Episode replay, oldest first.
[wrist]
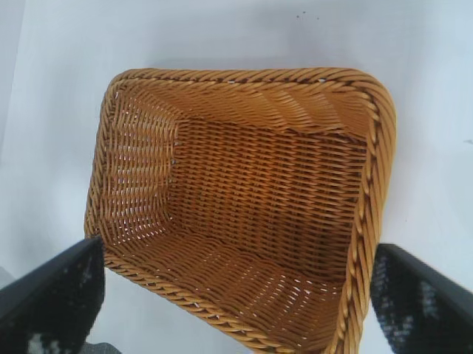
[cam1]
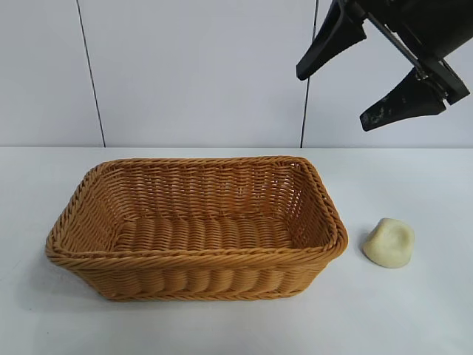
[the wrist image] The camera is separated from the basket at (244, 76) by 273 millimeters.
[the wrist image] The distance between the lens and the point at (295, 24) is 340 millimeters.
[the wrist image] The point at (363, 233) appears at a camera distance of 217 millimeters.
